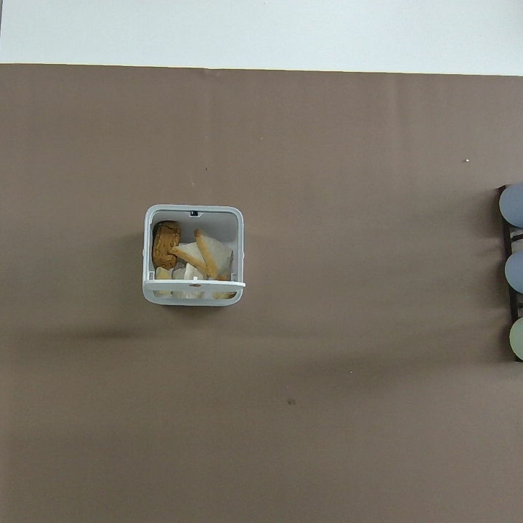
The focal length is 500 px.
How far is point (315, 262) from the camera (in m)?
0.886
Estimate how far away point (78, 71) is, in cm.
92.7
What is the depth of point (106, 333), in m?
0.860
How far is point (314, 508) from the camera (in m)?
0.825
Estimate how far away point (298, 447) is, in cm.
84.3
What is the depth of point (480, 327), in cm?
86.3
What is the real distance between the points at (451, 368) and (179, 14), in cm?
81.6
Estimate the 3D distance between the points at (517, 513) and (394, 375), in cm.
29.4
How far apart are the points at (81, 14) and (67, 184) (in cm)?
33.5
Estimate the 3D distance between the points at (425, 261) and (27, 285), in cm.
70.6
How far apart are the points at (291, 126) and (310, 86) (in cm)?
8.4
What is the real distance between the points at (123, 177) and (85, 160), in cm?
7.6
